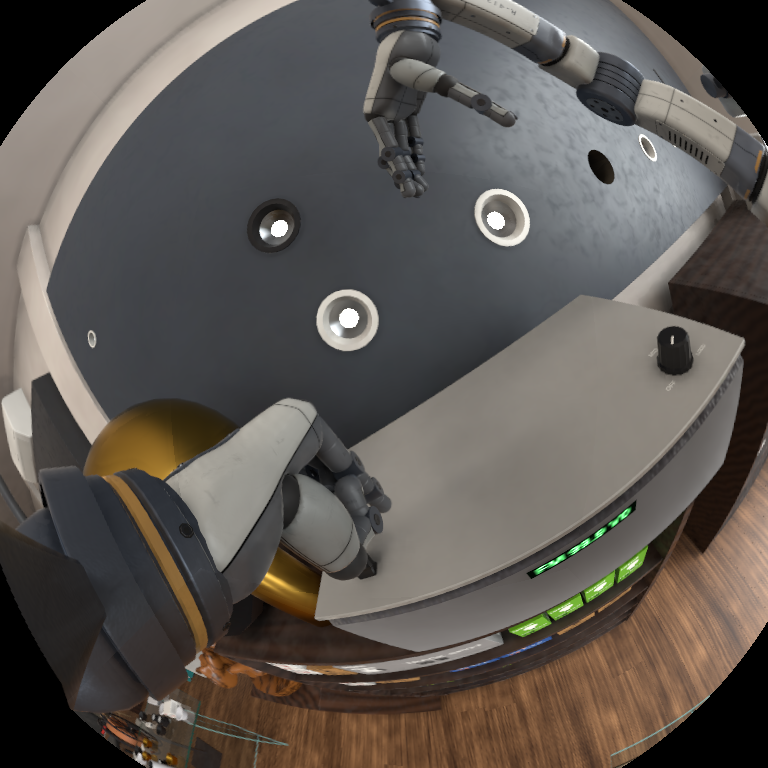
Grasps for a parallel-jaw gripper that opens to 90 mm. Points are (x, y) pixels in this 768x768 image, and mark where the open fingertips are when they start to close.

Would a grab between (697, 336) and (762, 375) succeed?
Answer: No

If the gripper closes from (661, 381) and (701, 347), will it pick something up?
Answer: Yes

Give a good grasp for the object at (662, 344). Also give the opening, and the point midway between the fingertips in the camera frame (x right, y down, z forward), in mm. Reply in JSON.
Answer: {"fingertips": [[647, 360], [702, 356]], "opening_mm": 54, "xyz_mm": [232, -20, 126]}

